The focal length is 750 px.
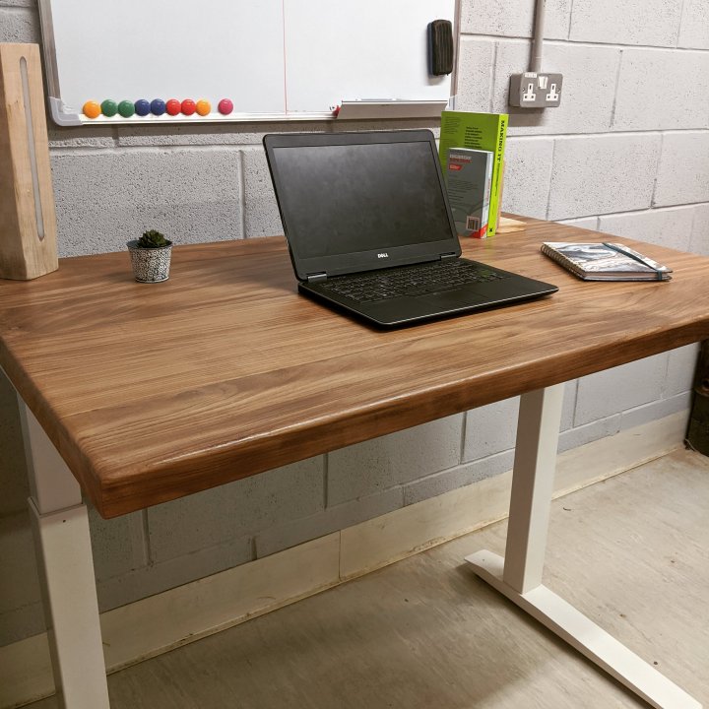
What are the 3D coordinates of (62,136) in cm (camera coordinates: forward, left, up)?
(126, 49, 36)

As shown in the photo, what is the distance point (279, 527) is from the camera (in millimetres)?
1727

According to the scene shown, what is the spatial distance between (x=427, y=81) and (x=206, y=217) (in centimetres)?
57

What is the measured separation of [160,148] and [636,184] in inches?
54.7

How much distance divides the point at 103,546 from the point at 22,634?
0.22 m

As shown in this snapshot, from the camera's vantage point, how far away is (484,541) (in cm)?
203

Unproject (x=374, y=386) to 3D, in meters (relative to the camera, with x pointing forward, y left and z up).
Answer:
(0.75, -0.02, -0.03)

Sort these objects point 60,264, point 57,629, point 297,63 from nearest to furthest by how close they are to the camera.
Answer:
1. point 57,629
2. point 60,264
3. point 297,63

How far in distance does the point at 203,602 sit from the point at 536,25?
152 centimetres

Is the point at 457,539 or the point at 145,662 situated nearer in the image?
the point at 145,662

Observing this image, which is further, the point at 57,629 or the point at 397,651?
the point at 397,651

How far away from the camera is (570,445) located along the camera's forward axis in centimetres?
227

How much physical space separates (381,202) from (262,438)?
2.04 feet

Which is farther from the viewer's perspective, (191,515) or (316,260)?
(191,515)

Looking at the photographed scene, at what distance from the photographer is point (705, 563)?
1.93 meters

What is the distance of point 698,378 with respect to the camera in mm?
2531

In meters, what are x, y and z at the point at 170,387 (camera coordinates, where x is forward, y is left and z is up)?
(0.74, 0.18, -0.03)

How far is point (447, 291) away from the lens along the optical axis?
3.39 ft

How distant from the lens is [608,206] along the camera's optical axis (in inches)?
82.4

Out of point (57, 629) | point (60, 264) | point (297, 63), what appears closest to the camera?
point (57, 629)

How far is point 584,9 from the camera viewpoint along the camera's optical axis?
6.03 ft

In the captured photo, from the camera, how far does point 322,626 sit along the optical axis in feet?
5.57

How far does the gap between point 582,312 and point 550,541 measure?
119 cm
